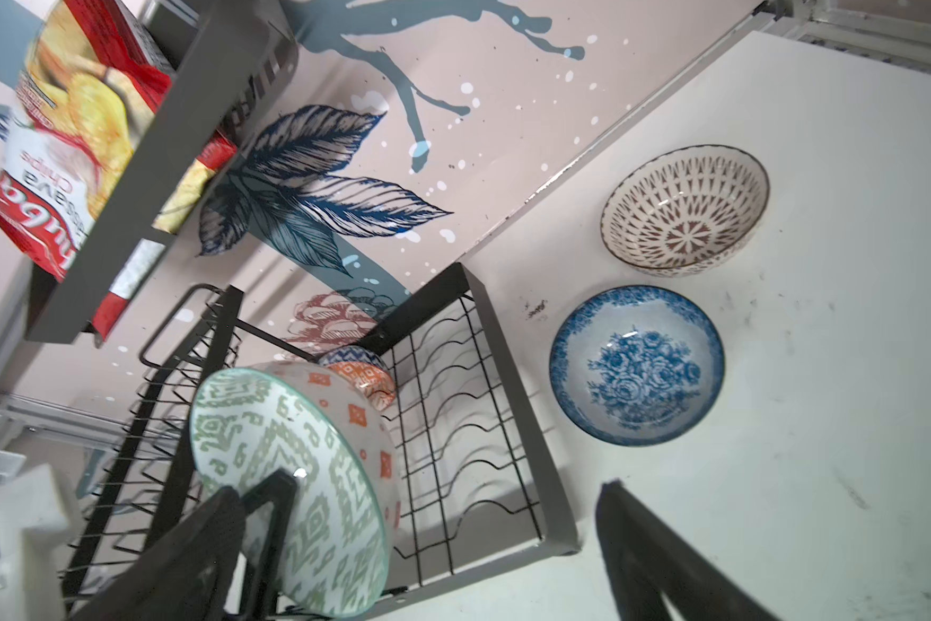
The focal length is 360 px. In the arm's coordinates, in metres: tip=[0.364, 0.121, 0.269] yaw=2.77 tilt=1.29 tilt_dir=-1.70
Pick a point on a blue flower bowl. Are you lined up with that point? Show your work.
Blue flower bowl: pixel (637, 365)
Spot straight below the gripper: (665, 582)
Gap right in the picture ≈ 0.041 m, ignoring height (the point only appears left of the landing spot because of the viewpoint)
Gap up in the picture ≈ 0.135 m
Picture right, in the arm's axes = (cos(yaw), sin(yaw)) = (cos(2.77), sin(2.77)) = (-0.932, 0.363)
Picture up, in the arm's axes = (-sin(yaw), cos(yaw)) = (-0.363, -0.932)
Move = gap right * picture right + gap up * picture up = 0.041 * (-0.932, 0.363) + 0.135 * (-0.363, -0.932) = (-0.087, -0.111) m
Target = tip + move = (0.364, 0.121) + (-0.087, -0.111) = (0.277, 0.010) m
Distance to move = sqrt((-0.087)^2 + (-0.111)^2) = 0.141 m
Lined up (within 0.02 m)? 0.141 >= 0.02, so no
